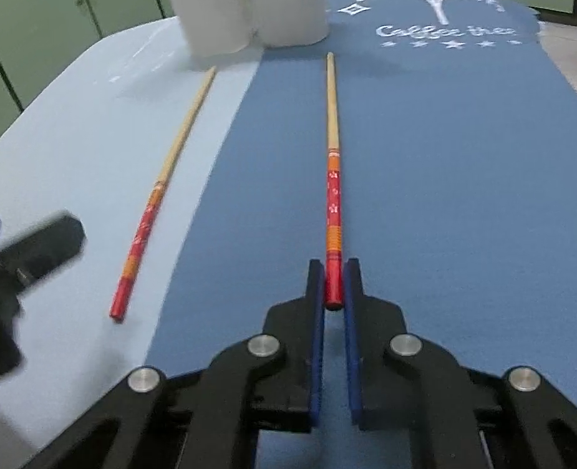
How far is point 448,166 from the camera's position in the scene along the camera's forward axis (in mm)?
187

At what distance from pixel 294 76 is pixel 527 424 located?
27.8cm

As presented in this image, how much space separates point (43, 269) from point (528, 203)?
209mm

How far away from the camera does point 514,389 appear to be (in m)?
0.059

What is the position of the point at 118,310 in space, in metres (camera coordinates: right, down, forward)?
(-0.081, 0.038, 0.167)

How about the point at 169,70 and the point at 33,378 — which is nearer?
the point at 33,378

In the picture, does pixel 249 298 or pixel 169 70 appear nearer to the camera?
pixel 249 298

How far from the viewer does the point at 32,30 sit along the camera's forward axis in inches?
43.61

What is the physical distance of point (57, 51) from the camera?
1244 millimetres

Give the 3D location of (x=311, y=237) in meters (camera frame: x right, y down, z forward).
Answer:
(0.011, 0.002, 0.178)

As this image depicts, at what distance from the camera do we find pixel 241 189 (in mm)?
208

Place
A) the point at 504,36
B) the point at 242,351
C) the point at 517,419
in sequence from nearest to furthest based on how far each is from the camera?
1. the point at 517,419
2. the point at 242,351
3. the point at 504,36

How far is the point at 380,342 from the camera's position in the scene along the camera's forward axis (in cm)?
8.1

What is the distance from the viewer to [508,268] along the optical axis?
0.471 feet

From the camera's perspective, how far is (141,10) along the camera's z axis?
1.565 metres

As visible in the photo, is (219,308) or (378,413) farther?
(219,308)

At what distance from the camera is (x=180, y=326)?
0.529 ft

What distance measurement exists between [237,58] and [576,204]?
295mm

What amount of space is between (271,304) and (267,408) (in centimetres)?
9.3

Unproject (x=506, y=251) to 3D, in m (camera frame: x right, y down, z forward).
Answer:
(0.094, 0.010, 0.148)

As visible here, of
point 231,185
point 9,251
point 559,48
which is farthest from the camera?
point 559,48

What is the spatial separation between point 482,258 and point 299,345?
0.347ft

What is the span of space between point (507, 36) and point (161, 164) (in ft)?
1.011
